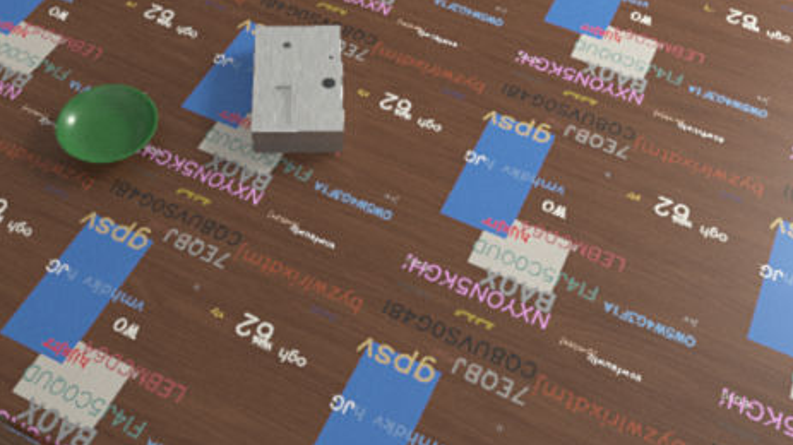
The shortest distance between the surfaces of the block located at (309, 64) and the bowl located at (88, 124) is 3.9 in.
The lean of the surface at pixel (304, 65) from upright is 90°.
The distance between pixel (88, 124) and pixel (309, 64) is 9.7 in.
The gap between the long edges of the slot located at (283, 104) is 0.6 in.
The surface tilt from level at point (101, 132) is 0°.
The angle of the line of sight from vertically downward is 34°.
